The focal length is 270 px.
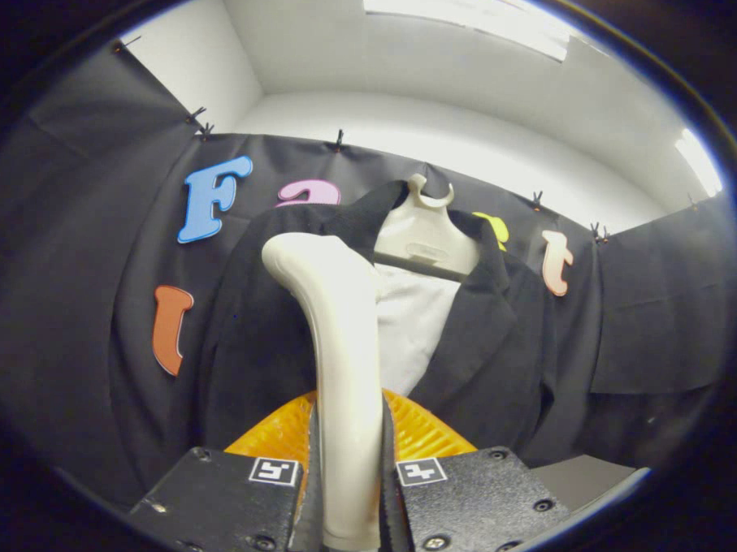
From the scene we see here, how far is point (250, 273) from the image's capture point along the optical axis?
0.227 m

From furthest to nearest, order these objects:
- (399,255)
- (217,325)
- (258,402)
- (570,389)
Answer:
(570,389), (399,255), (217,325), (258,402)

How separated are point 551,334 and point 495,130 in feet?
3.905

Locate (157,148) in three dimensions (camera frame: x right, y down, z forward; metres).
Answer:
(-0.721, -0.535, 0.595)

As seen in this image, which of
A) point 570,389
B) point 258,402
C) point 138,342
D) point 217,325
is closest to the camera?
point 258,402

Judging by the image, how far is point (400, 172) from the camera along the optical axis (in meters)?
0.822

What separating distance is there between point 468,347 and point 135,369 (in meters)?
0.929

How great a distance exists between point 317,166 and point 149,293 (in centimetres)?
71.5

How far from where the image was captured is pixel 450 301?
0.243 meters

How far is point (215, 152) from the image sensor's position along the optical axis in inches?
30.16

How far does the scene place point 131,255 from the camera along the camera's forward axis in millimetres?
589

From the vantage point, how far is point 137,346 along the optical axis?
564 mm

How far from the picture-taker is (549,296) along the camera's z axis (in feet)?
0.964

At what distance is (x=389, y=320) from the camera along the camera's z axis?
23.0cm

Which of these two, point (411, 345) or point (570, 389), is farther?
point (570, 389)

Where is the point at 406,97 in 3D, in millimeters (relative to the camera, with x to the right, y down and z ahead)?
(198, -1003, 998)

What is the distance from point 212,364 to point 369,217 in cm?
21.9

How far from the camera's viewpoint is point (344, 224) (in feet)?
0.828

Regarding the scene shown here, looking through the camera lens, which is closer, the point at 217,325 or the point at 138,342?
the point at 217,325

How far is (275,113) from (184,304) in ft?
3.267

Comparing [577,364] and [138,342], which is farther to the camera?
[577,364]

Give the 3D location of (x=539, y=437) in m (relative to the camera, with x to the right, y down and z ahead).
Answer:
(0.655, 0.670, 0.650)

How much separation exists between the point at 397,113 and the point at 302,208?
1019mm
